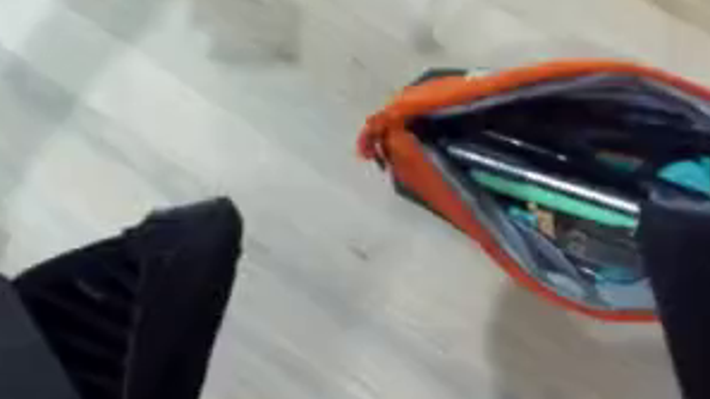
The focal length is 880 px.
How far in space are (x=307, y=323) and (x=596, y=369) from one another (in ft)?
0.560

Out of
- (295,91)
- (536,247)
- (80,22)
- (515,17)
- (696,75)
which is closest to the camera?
(536,247)

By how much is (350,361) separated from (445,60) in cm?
18.7

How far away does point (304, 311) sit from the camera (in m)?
0.532

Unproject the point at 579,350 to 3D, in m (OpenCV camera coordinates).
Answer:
(0.126, 0.084, 0.484)

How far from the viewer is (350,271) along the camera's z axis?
1.721ft

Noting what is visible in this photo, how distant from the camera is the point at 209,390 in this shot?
1.791ft

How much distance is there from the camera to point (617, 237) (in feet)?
1.483

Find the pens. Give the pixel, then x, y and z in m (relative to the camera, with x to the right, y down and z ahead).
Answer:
(548,197), at (0.103, -0.001, 0.456)

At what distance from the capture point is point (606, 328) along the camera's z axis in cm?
48.0

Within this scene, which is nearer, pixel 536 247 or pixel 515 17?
pixel 536 247

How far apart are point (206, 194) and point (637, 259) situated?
0.263 m

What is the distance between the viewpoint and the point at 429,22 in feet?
1.706

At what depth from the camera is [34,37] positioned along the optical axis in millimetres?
597

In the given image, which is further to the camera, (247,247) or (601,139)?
(247,247)

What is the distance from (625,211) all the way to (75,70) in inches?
14.30

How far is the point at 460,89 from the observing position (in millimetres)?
419

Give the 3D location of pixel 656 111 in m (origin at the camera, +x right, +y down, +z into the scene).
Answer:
(0.158, -0.046, 0.447)
